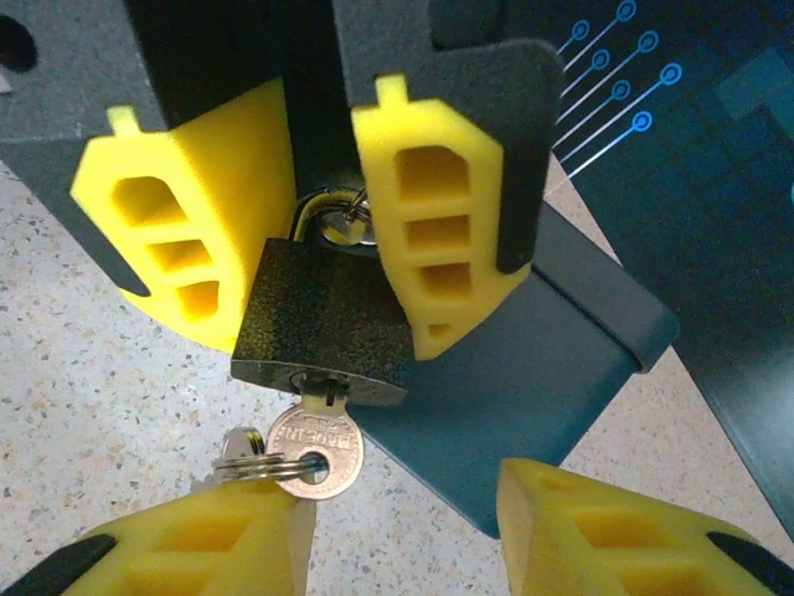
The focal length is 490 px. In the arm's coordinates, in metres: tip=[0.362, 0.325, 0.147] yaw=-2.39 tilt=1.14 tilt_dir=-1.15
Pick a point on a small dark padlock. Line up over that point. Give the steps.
Small dark padlock: pixel (326, 325)
Spot straight below the gripper: (210, 550)
Error right in the picture ≈ -0.027 m (measured in the arm's xy plane; from this camera angle, the point appears right of the landing spot)
Error up in the picture ≈ 0.017 m
Picture right, in the arm's axes = (cos(yaw), sin(yaw)) = (cos(-2.39), sin(-2.39)) = (-0.731, -0.683)
Picture up, in the arm's axes = (-sin(yaw), cos(yaw)) = (0.683, -0.731)
Move = error right × picture right + error up × picture up = -0.027 × (-0.731, -0.683) + 0.017 × (0.683, -0.731) = (0.031, 0.006) m
Target = tip + move = (0.362, 0.325) + (0.031, 0.006) = (0.393, 0.331) m
Distance to move = √(0.031² + 0.006²) = 0.032 m
Lined up to begin with (within 0.02 m)? 0.032 ≥ 0.02, so no
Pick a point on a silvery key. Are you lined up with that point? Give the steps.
Silvery key: pixel (315, 450)
Spot straight below the gripper: (210, 550)
Error right in the picture ≈ -0.023 m (measured in the arm's xy plane; from this camera angle, the point appears right of the landing spot)
Error up in the picture ≈ 0.001 m
Picture right, in the arm's axes = (cos(yaw), sin(yaw)) = (cos(-2.39), sin(-2.39)) = (-0.731, -0.683)
Picture up, in the arm's axes = (-sin(yaw), cos(yaw)) = (0.683, -0.731)
Move = error right × picture right + error up × picture up = -0.023 × (-0.731, -0.683) + 0.001 × (0.683, -0.731) = (0.017, 0.015) m
Target = tip + move = (0.362, 0.325) + (0.017, 0.015) = (0.379, 0.340) m
Distance to move = √(0.017² + 0.015²) = 0.023 m
Lined up (within 0.02 m)? 0.023 ≥ 0.02, so no
